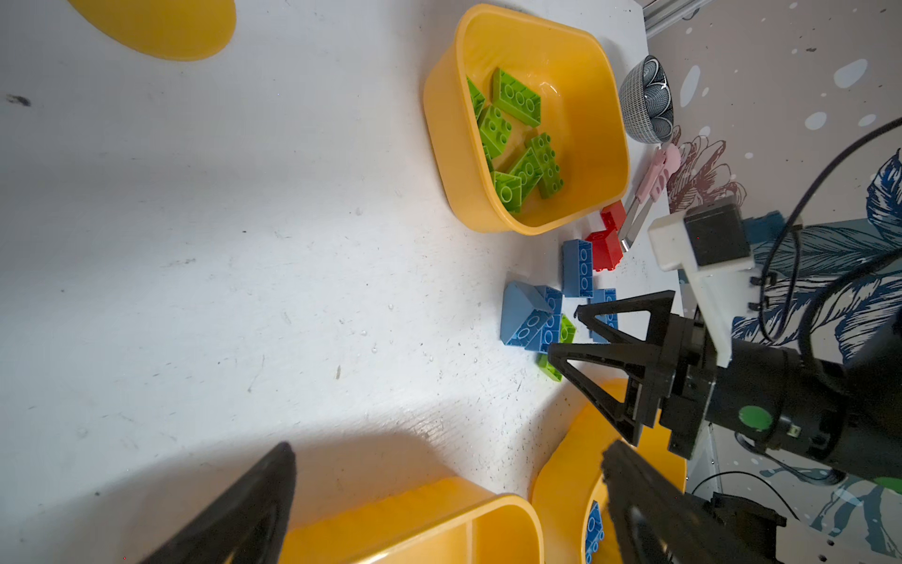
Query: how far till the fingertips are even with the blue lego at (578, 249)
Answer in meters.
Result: About 0.278m, forward only.
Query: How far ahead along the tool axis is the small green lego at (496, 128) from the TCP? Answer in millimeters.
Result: Still 252mm.
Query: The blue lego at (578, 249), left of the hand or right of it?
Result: Right, no doubt.
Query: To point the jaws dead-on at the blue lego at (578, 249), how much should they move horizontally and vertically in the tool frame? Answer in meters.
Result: Go 0.153m right and 0.052m down.
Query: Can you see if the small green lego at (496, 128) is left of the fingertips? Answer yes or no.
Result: no
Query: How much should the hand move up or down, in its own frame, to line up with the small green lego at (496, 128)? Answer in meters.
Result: It's 0.070m up in the gripper's frame.
